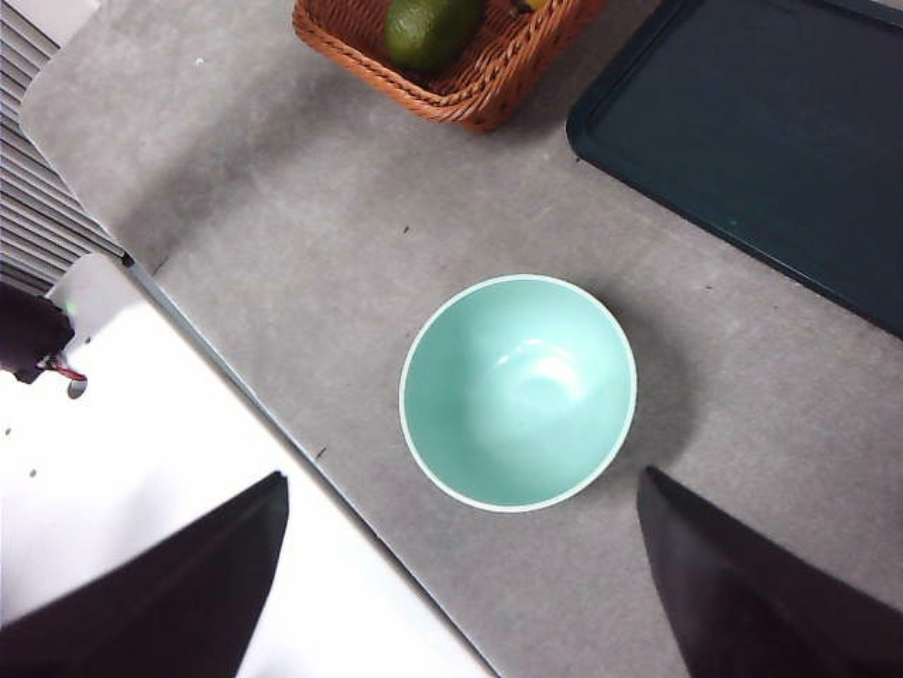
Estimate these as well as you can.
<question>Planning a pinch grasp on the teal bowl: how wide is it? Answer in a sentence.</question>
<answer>The span of the teal bowl from edge to edge is 119 millimetres.</answer>
